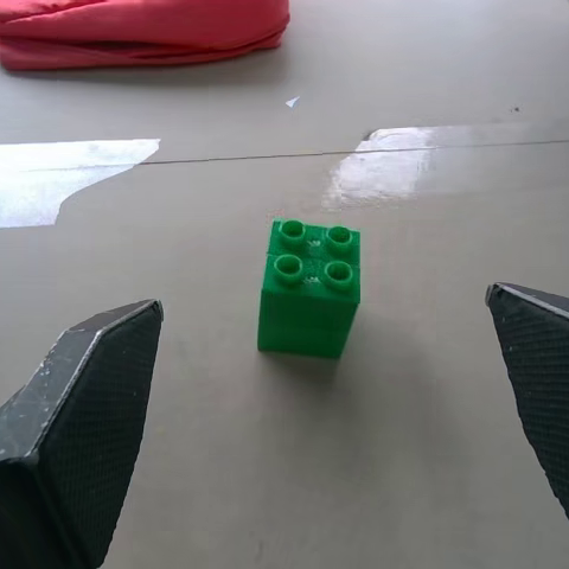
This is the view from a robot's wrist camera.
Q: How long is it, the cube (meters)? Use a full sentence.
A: The span of the cube along its longest direction is 0.044 m.
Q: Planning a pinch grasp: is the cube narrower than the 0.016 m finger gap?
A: no
